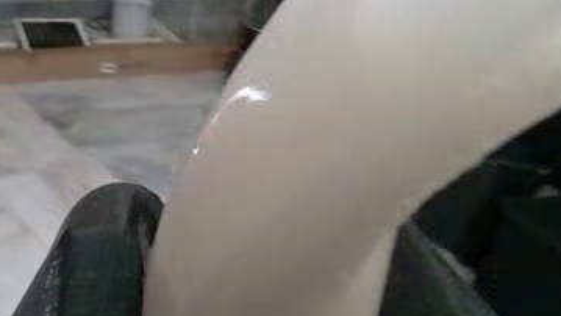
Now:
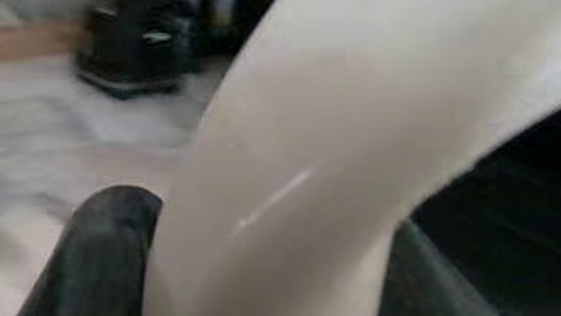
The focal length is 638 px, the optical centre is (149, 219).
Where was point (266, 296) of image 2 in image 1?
on the gripper
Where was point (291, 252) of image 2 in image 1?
moved
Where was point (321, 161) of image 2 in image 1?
moved
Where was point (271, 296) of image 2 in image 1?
on the gripper
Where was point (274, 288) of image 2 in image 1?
on the gripper
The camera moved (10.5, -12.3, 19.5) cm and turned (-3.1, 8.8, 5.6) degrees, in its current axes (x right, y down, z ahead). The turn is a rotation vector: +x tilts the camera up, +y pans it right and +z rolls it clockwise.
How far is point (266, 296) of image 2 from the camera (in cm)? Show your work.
Match in image 1: it moves with the camera, so can't triangulate
Estimated depth ≈ 7.3 cm
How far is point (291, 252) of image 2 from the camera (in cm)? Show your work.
Match in image 1: it moved, so can't triangulate
Estimated depth ≈ 7.7 cm
